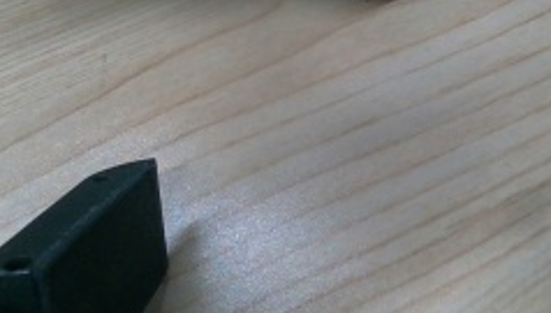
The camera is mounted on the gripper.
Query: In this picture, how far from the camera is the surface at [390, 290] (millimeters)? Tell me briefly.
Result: The distance from the camera to the surface at [390, 290] is 116 mm.
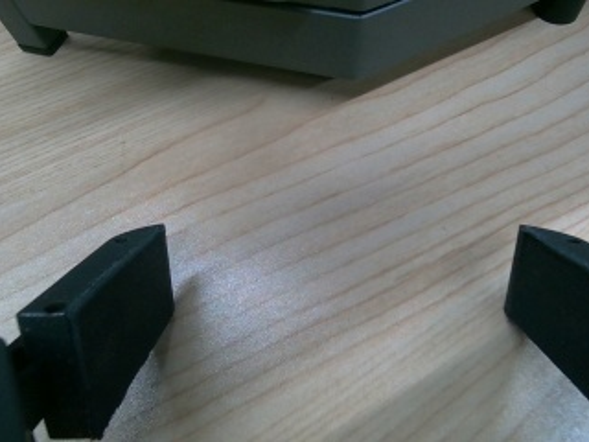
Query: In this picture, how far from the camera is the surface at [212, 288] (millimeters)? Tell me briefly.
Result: The distance from the camera to the surface at [212, 288] is 121 mm.
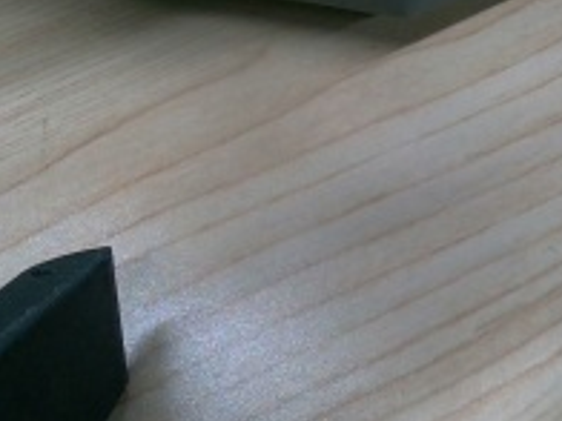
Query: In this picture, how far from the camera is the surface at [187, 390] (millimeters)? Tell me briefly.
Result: The distance from the camera to the surface at [187, 390] is 116 mm.
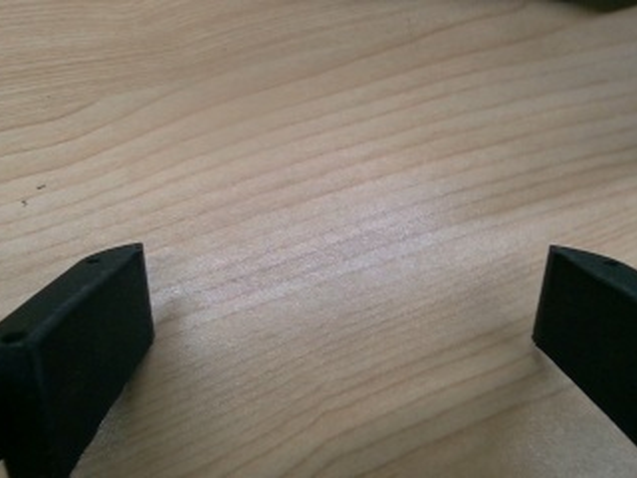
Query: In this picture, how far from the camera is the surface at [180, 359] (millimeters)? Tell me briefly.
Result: The distance from the camera to the surface at [180, 359] is 125 mm.
